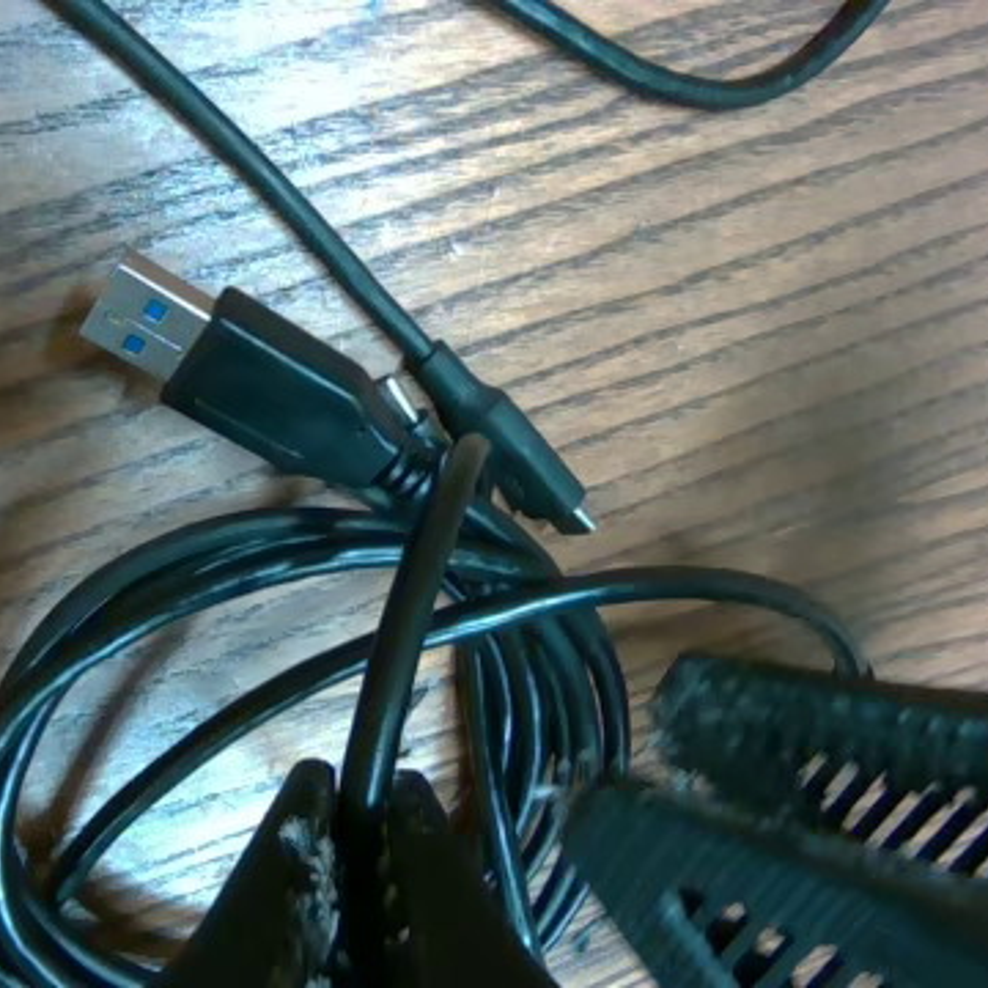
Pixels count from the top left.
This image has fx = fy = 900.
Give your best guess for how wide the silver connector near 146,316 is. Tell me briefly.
Around 0.013 m across.
